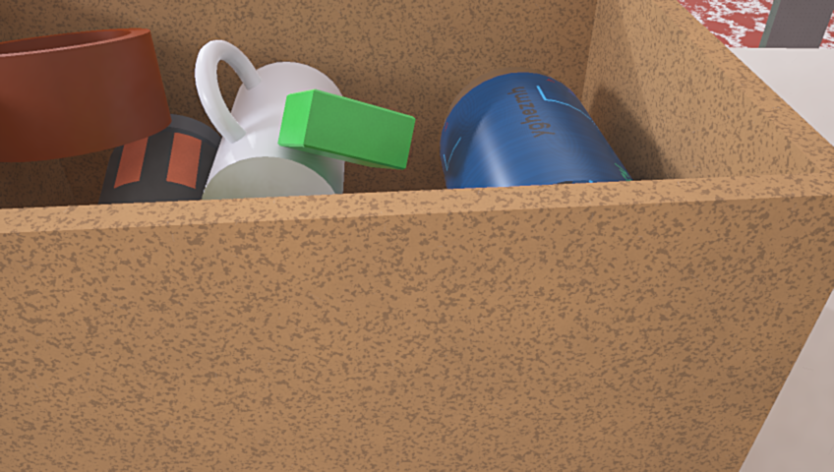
depth check: pixel x=802, y=144 beyond the block @ x=345, y=130? Reply YES or NO.
=> NO
How much distance separates the camera from pixel x=326, y=14 (centimetres)?
=> 40
Checking: how far is pixel x=429, y=203 from my camera right now (centimetres)?
=> 19
depth from camera for pixel x=167, y=60
Report lengths in centimetres.
=> 41
How far off is pixel x=245, y=212 from whoever took this picture (centimetres)?
=> 19
How far is pixel x=646, y=428 from where the picture was taken (centimetres)?
=> 26
